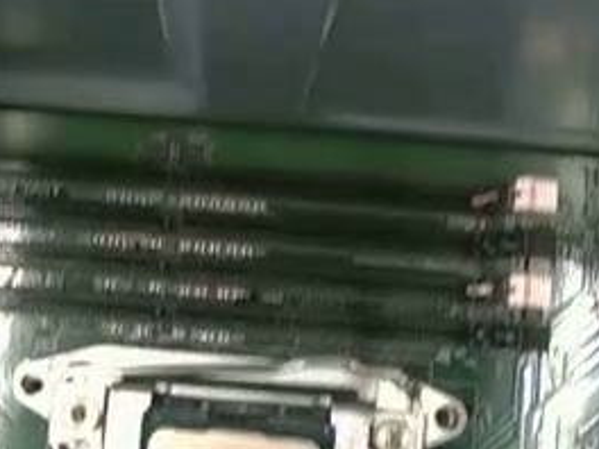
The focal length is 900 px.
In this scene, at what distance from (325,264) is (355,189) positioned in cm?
1.8

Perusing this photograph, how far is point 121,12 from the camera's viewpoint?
0.15 metres

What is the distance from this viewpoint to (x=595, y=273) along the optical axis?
0.21 m

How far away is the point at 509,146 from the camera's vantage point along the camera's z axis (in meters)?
0.21

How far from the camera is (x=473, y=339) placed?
0.21 metres

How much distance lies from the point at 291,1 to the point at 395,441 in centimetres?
10.2

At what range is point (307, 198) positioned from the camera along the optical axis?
0.21 metres

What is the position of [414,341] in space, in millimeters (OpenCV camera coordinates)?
(26, 27, 205)

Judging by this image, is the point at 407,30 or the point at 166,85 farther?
the point at 166,85

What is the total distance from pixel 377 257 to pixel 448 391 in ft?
0.11

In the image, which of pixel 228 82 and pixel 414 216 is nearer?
pixel 228 82

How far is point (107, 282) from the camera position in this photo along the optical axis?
0.20m

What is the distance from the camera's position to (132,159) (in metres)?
0.20

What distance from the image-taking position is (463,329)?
0.21m

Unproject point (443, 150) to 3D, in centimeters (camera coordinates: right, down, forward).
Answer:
(3.3, -1.7, 21.0)

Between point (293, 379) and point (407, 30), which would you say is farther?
point (293, 379)

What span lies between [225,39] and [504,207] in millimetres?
76
